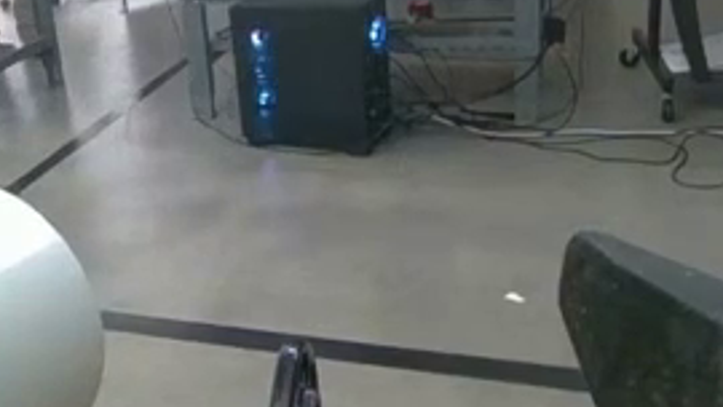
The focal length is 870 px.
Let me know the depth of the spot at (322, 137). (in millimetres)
Approximately 2784 mm.
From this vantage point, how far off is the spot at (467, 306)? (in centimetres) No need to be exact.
Approximately 203 cm.
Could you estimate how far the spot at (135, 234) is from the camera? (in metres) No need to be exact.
Approximately 2.35 m.
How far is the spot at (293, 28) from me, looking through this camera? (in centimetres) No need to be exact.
Approximately 264 cm.
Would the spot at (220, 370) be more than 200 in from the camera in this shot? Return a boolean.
False
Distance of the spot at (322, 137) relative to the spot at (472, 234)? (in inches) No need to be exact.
Approximately 27 in.
